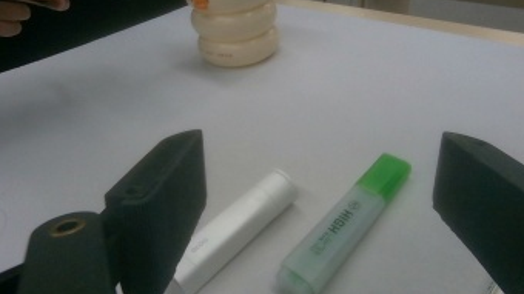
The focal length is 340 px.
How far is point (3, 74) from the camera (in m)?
0.43
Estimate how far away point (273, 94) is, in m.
0.35
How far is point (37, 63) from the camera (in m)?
0.46
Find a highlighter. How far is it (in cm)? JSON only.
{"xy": [310, 263], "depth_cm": 17.8}
